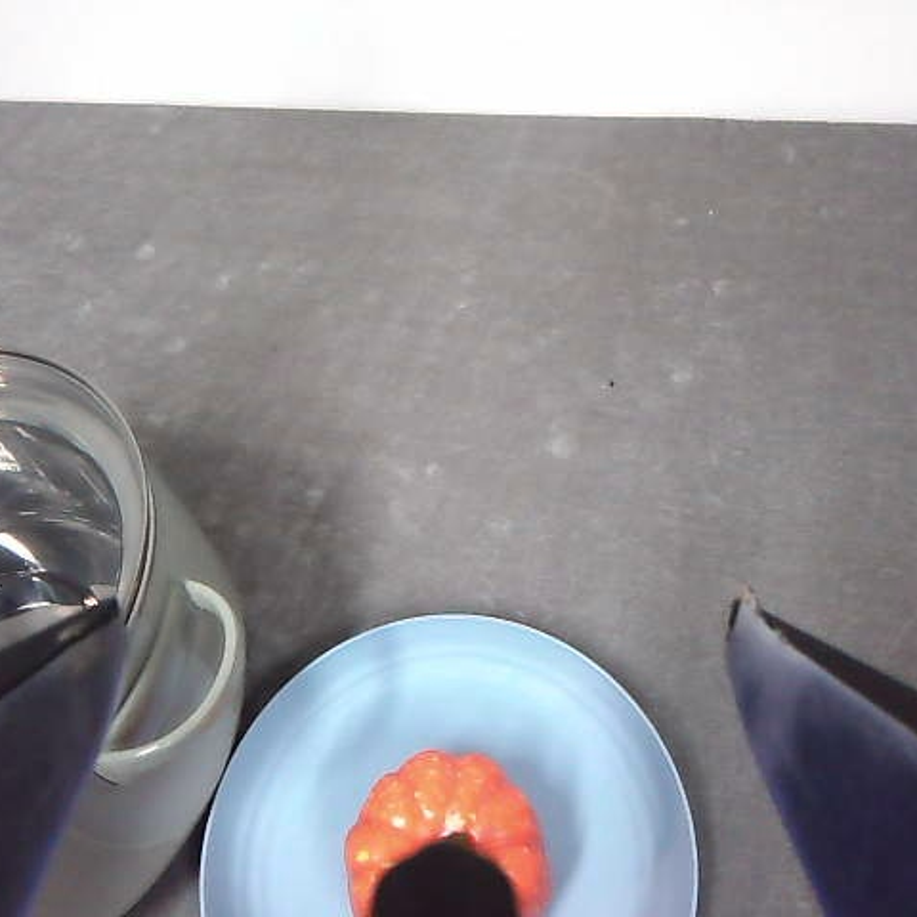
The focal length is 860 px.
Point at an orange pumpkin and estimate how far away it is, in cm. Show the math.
Pixel: (442, 793)
Edge pixels: (348, 833), (539, 833)
Size in pixels = 539 − 348 = 191 px
Real size ≈ 7.1 cm
Depth = focal length × real size ÷ size in pixels = 860 × 7.1 ÷ 191 = 32.0 cm
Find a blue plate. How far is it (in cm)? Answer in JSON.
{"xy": [455, 682], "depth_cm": 40.8}
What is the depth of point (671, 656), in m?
0.408
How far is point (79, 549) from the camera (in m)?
0.436
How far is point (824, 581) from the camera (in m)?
0.419
